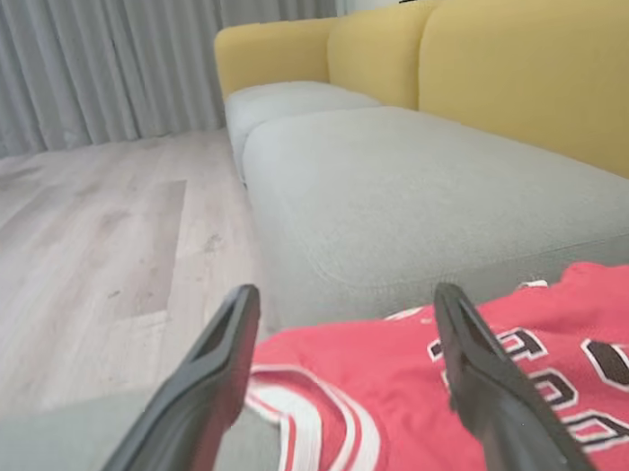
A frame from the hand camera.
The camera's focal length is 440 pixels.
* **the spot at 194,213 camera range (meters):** 1.7
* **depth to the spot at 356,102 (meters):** 1.6
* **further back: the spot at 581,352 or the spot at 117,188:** spot at 117,188
